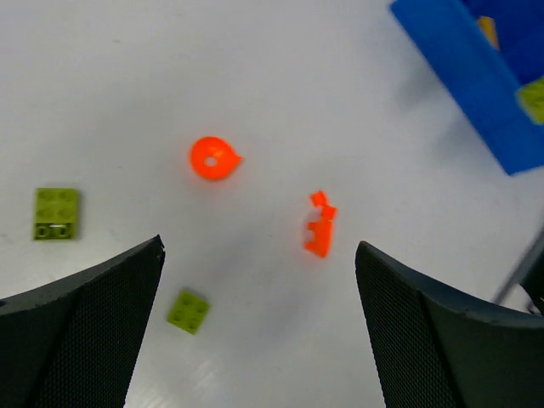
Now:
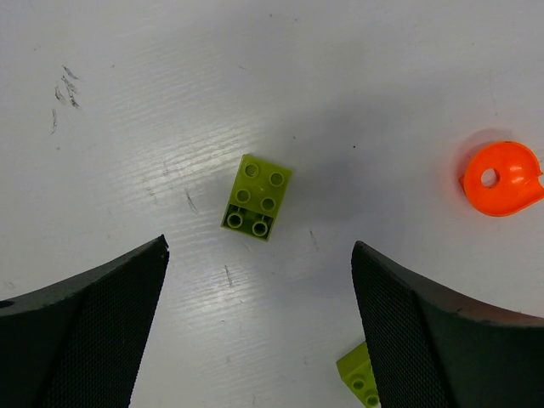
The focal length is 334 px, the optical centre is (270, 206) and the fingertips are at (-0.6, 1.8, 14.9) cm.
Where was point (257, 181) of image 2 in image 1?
[51, 200]
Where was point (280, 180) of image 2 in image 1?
[66, 195]
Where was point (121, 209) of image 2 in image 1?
out of view
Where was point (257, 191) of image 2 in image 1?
[53, 207]
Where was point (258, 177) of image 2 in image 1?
[51, 197]
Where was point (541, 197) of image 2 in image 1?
[238, 165]
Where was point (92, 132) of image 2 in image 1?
out of view
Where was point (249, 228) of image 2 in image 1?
[54, 234]
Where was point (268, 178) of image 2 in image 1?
[57, 196]
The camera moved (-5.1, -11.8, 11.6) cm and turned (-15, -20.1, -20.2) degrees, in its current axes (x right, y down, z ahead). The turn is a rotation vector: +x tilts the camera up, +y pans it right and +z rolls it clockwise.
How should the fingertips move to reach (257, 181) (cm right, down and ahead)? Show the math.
In image 1: (51, 200)
Lens distortion: small
Without the rotation = (51, 200) rotated by (15, 20.1, 20.2) degrees = (211, 67)
Parallax in y = 67 - 181 = -114 px
Pixels from centre = 67 - 206 = -139 px
Depth = (focal length * move down - pixels from centre * move ahead) / parallax = (334 * (-11.8) - (-139) * 11.6) / (-114) = (-3941.2 - (-1612.4)) / (-114) = -2328.8 / (-114) = 20.4 cm
Right of the camera = (x - centre x) * depth / focal length = (257 - 270) * 20.4 / 334 = -0.8 cm
Down from the camera = (y - centre y) * depth / focal length = (181 - 206) * 20.4 / 334 = -1.5 cm
From the fingertips = (right, down, depth) - fingertips = (-0.8, -1.5, 20.4) - (-0.6, 1.8, 14.9) = (-0.2, -3.3, 5.5) cm
If I closed now, would that point be between the fingertips? no
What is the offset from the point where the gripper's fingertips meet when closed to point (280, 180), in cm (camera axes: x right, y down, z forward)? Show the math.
In image 1: (66, 195)
Lens distortion: small
Without the rotation = (66, 195) rotated by (15, 20.1, 20.2) degrees = (223, 66)
Parallax in y = 66 - 180 = -114 px
Pixels from centre = 66 - 206 = -140 px
Depth = (focal length * move down - pixels from centre * move ahead) / parallax = (334 * (-11.8) - (-140) * 11.6) / (-114) = (-3941.2 - (-1624)) / (-114) = -2317.2 / (-114) = 20.3 cm
Right of the camera = (x - centre x) * depth / focal length = (280 - 270) * 20.3 / 334 = 0.6 cm
Down from the camera = (y - centre y) * depth / focal length = (180 - 206) * 20.3 / 334 = -1.6 cm
From the fingertips = (right, down, depth) - fingertips = (0.6, -1.6, 20.3) - (-0.6, 1.8, 14.9) = (1.2, -3.4, 5.4) cm
If I closed now, would that point be between the fingertips? no
